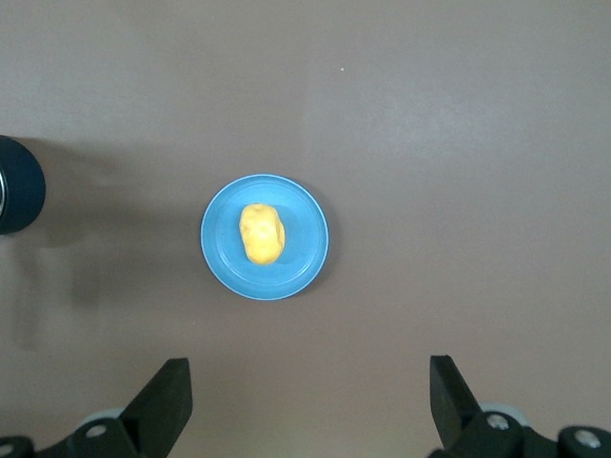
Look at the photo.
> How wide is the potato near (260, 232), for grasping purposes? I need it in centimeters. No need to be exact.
Probably around 6 cm.
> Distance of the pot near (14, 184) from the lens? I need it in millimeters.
575 mm or so.
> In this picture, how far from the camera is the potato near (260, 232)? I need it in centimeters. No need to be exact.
Somewhere near 59 cm.
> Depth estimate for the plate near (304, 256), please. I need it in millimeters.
Approximately 647 mm.
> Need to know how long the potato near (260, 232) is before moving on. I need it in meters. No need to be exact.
About 0.09 m.
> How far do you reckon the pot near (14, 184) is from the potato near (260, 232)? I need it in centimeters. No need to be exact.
The distance is about 36 cm.
